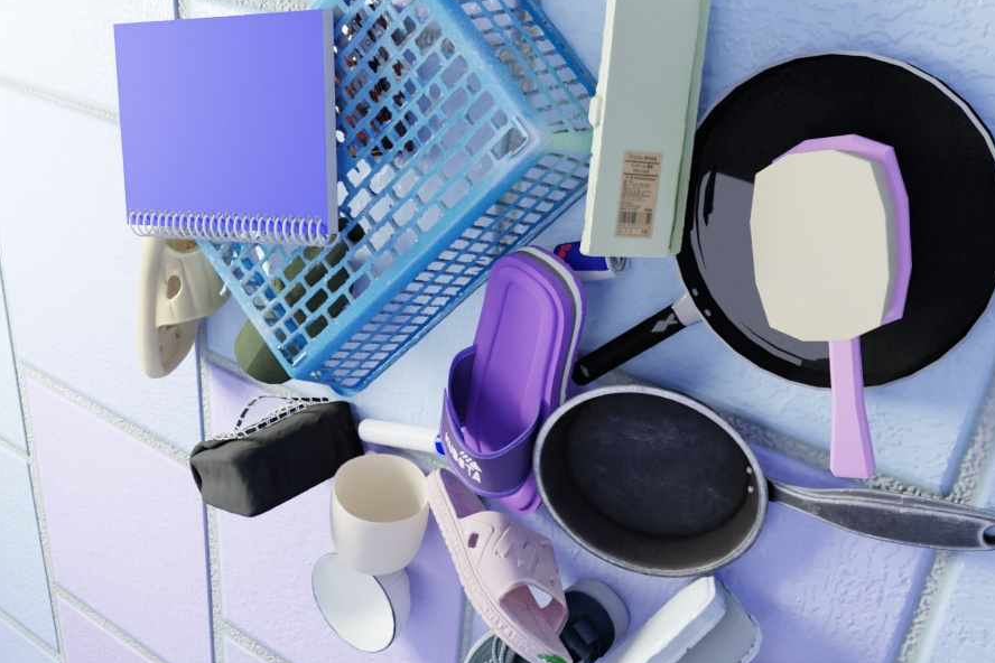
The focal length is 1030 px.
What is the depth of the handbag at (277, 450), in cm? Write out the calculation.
Edges: (199, 491), (356, 420)
Physical size ~ 17.4 cm
Size in the image = sqrt((356 - 199)**2 + (491 - 420)**2) = 172 px
Distance from the camera = focal length * physical size / size in the image = 1030 * 17.4 / 172 = 104.2 cm
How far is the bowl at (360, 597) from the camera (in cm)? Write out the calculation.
Edges: (323, 555), (384, 650)
Physical size ~ 12.0 cm
Size in the image = sqrt((384 - 323)**2 + (650 - 555)**2) = 113 px
Distance from the camera = focal length * physical size / size in the image = 1030 * 12.0 / 113 = 109.4 cm
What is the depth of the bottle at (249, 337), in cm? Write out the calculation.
Edges: (361, 227), (247, 374)
Physical size ~ 17.9 cm
Size in the image = sqrt((361 - 247)**2 + (374 - 227)**2) = 186 px
Distance from the camera = focal length * physical size / size in the image = 1030 * 17.9 / 186 = 99.1 cm
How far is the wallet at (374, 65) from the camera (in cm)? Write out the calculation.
Edges: (364, 12), (369, 155)
Physical size ~ 12.3 cm
Size in the image = sqrt((369 - 364)**2 + (155 - 12)**2) = 143 px
Distance from the camera = focal length * physical size / size in the image = 1030 * 12.3 / 143 = 88.6 cm
